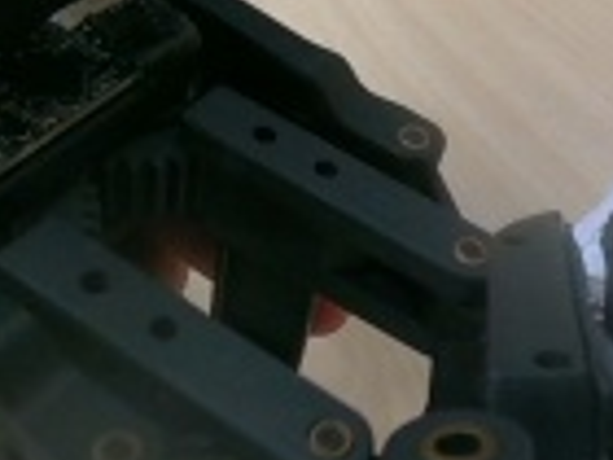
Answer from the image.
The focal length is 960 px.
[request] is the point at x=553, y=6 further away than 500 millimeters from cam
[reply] No.
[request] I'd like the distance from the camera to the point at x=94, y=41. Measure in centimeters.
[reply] 12.1
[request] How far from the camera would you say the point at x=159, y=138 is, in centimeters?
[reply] 13.1
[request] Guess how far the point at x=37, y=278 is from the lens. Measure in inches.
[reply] 3.8
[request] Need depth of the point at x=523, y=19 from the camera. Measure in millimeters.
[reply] 241
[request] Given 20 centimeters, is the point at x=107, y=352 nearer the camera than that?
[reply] Yes.
